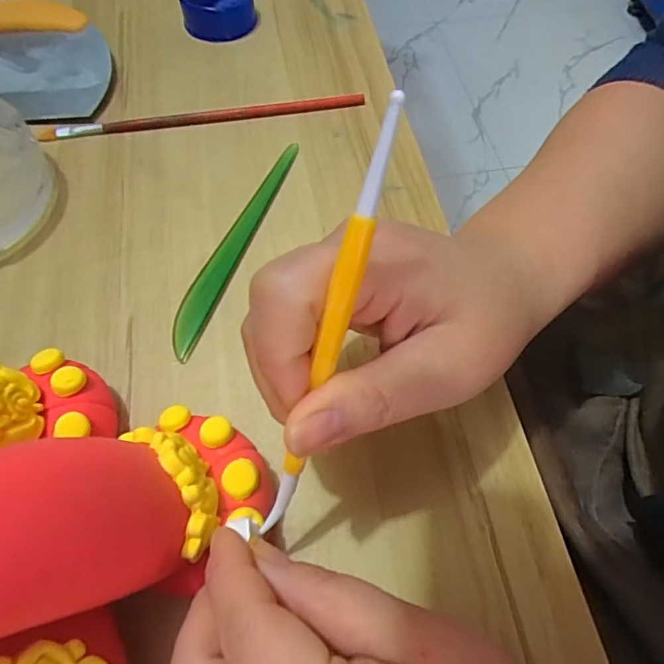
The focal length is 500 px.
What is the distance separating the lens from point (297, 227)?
283 millimetres

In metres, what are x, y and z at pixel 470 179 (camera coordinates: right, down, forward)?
(0.293, -0.323, 1.054)

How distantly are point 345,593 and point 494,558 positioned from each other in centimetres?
8.6

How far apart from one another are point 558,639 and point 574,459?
0.497 ft

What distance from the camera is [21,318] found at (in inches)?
10.02

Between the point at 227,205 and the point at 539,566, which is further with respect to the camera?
the point at 227,205

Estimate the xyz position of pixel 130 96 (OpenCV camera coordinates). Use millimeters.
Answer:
(-134, -156, 331)

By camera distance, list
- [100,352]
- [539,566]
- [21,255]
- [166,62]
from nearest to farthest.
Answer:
[539,566], [100,352], [21,255], [166,62]

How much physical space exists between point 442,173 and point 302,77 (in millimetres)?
778

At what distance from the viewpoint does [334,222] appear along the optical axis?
0.285 m

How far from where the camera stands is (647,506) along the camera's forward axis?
0.272 metres

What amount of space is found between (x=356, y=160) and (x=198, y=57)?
0.149 m

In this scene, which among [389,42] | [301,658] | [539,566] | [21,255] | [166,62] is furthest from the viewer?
[389,42]

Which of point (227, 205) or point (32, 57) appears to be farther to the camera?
point (32, 57)

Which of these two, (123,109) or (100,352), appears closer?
(100,352)

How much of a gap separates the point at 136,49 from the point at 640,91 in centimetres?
31.7

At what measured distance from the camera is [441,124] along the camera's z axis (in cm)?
110.9

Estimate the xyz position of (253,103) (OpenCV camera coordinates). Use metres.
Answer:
(-0.051, -0.148, 0.324)

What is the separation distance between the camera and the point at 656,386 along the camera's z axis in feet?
1.031

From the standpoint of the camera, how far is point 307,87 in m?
0.329

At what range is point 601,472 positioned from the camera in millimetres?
323

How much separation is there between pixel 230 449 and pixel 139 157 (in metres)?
0.203

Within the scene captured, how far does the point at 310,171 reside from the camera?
0.300 meters
